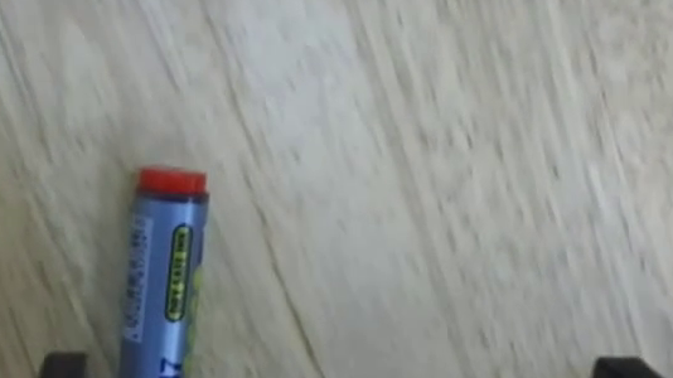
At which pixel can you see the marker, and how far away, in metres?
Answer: x=158, y=354, 0.22 m
